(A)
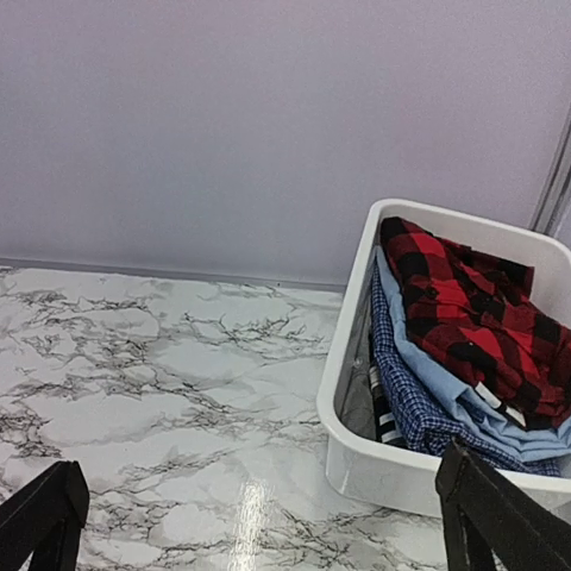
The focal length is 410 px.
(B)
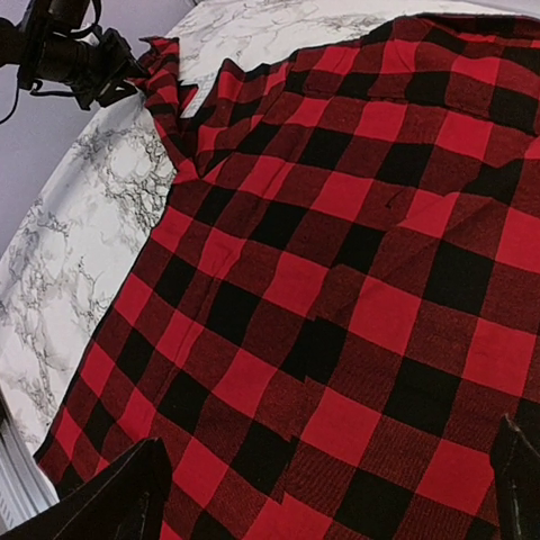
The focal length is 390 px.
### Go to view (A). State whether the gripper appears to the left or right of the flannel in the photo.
left

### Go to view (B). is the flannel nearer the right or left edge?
right

